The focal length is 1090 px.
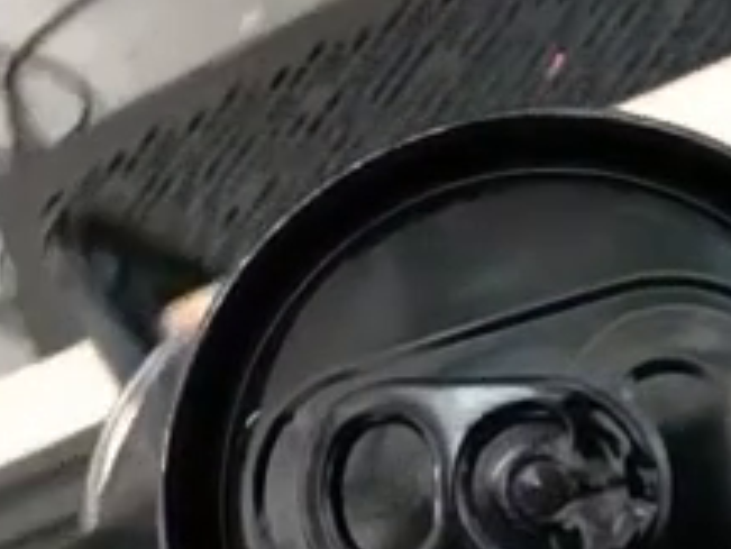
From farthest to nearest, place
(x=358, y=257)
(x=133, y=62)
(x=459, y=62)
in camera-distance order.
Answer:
(x=133, y=62) > (x=459, y=62) > (x=358, y=257)

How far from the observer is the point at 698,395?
85 mm

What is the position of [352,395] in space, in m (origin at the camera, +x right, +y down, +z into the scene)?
(-0.001, 0.010, 0.090)

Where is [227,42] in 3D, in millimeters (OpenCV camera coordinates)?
(-159, -271, 1311)

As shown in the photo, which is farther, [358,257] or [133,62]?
[133,62]

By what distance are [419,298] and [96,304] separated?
7.05 inches

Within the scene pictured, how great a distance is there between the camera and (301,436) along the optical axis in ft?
0.298

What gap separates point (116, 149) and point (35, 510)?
1.280ft

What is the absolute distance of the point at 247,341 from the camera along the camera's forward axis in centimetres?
9.4

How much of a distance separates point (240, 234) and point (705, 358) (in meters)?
0.531

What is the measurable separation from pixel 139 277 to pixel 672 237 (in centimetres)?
20.6

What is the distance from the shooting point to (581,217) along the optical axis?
0.300 feet

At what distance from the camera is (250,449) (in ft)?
0.300

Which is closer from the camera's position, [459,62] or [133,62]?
[459,62]

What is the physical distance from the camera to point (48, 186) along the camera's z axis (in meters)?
0.656

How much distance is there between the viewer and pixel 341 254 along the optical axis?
95 millimetres

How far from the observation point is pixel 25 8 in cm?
141.9

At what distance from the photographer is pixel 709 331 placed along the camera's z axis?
0.086 meters

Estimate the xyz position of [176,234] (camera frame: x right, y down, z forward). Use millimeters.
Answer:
(-104, -22, 620)

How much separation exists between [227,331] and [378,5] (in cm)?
53.9

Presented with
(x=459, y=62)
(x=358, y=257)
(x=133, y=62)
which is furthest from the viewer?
(x=133, y=62)
